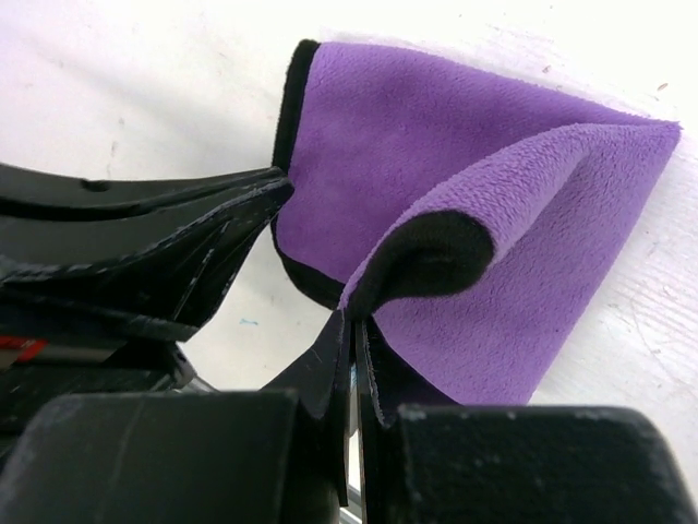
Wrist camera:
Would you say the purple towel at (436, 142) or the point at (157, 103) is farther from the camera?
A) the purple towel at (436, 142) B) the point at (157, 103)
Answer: B
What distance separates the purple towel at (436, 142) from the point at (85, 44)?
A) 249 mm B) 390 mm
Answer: A
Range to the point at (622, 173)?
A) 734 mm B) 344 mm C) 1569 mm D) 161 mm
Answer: D
